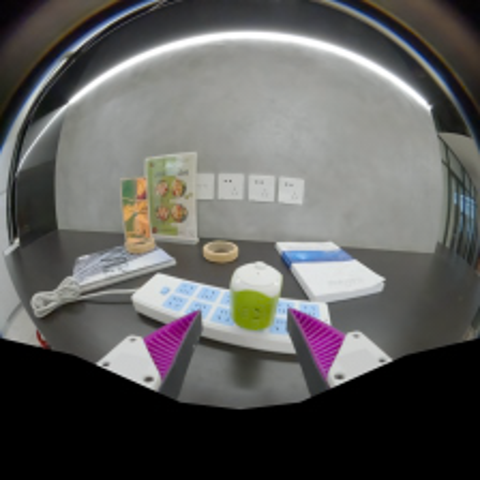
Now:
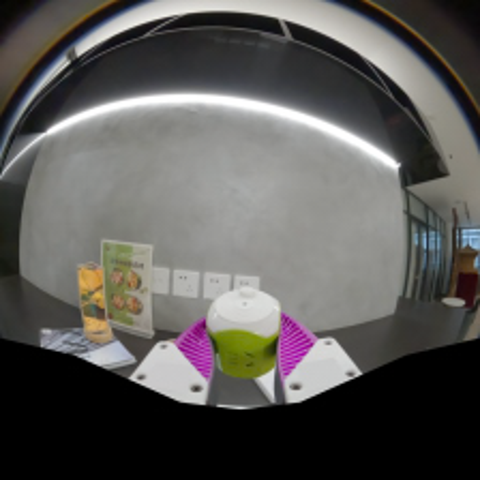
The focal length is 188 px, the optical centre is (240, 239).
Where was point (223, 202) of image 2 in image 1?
[263, 111]
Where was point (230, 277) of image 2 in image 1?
[275, 178]
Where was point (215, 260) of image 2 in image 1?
[259, 163]
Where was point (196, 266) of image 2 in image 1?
[240, 170]
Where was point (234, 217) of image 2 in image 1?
[275, 124]
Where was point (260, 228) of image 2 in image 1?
[301, 133]
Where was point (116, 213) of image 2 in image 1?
[159, 134]
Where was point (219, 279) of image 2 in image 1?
[264, 180]
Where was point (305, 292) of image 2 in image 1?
[349, 201]
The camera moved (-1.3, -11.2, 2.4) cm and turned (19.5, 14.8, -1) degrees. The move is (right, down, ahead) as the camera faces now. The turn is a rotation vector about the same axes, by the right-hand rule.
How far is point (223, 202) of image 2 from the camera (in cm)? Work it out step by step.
In image 1: (263, 111)
Lens distortion: too large to triangulate
Depth by eye ≈ 63.2 cm
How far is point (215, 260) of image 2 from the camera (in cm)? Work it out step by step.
In image 1: (259, 163)
Lens distortion: too large to triangulate
Depth by eye ≈ 61.6 cm
